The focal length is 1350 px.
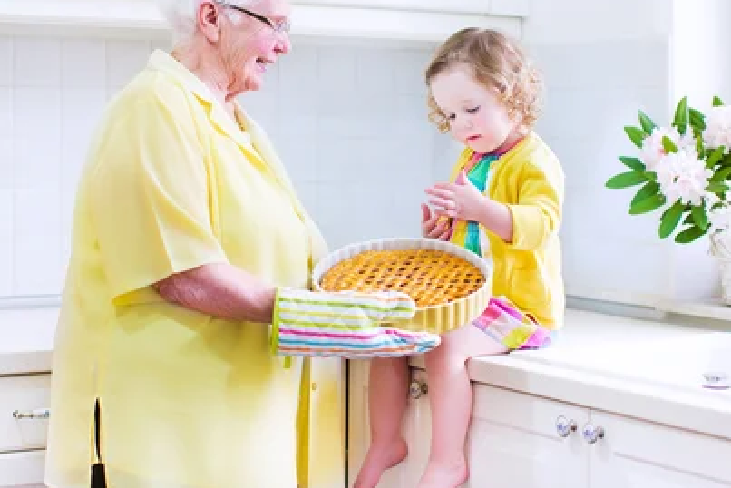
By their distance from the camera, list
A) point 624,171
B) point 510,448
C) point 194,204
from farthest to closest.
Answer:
1. point 624,171
2. point 510,448
3. point 194,204

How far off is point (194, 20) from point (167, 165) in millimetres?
272

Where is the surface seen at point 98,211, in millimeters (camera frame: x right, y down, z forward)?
(-362, -44, 1830)

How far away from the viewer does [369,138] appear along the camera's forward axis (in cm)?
310

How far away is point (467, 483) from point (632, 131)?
76cm

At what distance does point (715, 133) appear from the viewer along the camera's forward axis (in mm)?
2462

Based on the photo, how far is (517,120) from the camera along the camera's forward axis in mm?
2295

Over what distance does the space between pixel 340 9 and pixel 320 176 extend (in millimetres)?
506

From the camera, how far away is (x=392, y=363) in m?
2.30

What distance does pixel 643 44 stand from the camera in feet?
8.70

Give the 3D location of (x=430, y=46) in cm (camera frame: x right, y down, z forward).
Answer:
(15, -45, 310)

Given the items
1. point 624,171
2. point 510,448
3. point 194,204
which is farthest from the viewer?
point 624,171

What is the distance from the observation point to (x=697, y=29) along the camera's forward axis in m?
2.64

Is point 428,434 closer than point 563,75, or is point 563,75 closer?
point 428,434

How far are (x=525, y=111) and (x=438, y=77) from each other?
16cm

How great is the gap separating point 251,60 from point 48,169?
3.08ft

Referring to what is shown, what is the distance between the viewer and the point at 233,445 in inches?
75.6

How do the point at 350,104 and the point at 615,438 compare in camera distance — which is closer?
the point at 615,438

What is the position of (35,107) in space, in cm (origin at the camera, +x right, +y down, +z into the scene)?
(-68, -28, 276)

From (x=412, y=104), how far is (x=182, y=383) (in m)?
1.41

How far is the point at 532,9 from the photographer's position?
290 cm

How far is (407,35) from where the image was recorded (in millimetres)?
2728

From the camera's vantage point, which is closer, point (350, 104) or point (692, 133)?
point (692, 133)
